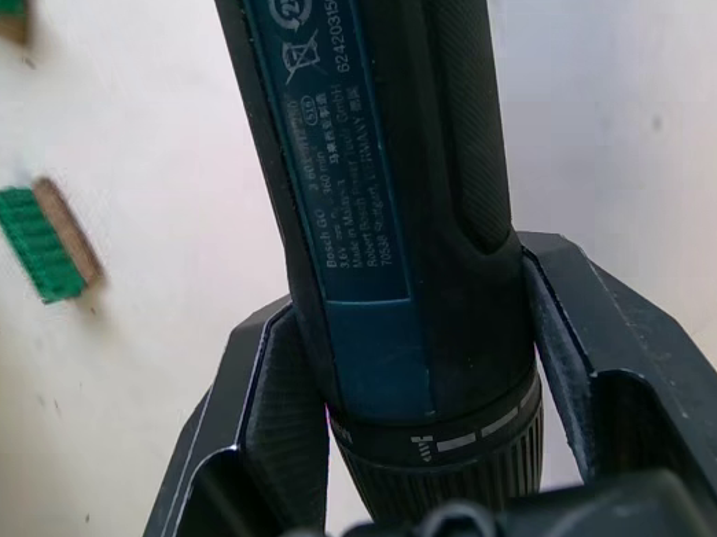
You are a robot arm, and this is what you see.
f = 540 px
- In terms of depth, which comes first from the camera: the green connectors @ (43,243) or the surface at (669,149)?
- the surface at (669,149)
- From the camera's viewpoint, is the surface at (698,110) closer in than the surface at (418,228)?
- nope
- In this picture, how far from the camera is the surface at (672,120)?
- 11.3 cm
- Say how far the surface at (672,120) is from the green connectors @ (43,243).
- 21.1 cm
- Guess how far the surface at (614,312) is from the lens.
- 6.5 cm
